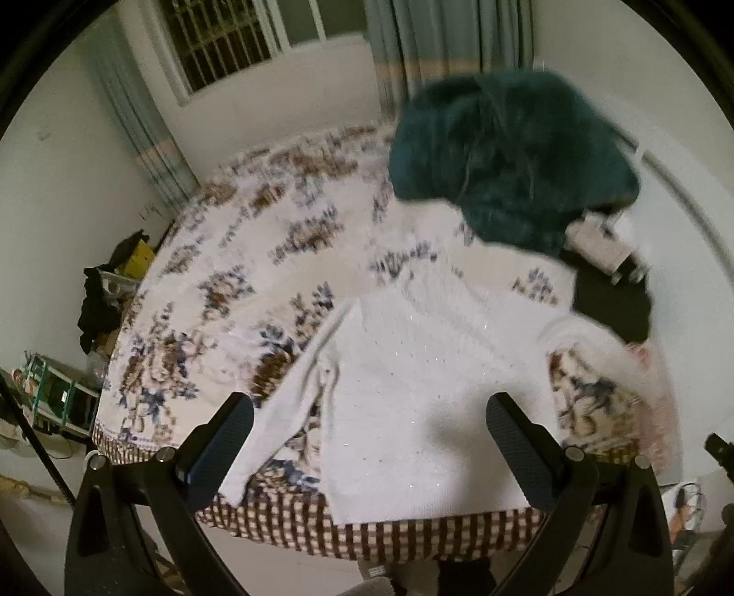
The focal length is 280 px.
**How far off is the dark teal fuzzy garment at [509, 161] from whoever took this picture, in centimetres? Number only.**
72

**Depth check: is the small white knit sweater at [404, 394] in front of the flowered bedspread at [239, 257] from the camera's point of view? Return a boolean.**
True

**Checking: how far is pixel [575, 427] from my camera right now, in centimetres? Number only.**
43

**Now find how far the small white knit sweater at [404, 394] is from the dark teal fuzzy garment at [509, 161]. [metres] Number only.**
0.77

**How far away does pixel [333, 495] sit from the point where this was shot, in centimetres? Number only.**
45

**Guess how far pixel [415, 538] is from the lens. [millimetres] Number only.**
383

